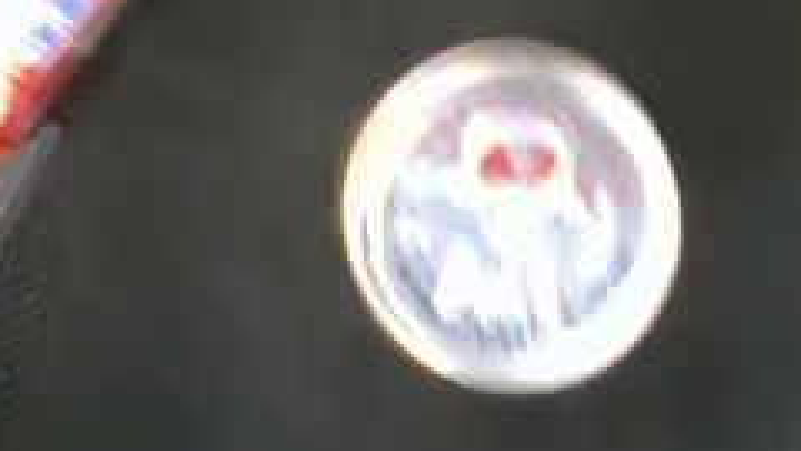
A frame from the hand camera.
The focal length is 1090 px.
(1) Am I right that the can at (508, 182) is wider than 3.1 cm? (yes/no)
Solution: Yes.
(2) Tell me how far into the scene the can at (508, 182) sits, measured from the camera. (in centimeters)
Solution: 20 cm.
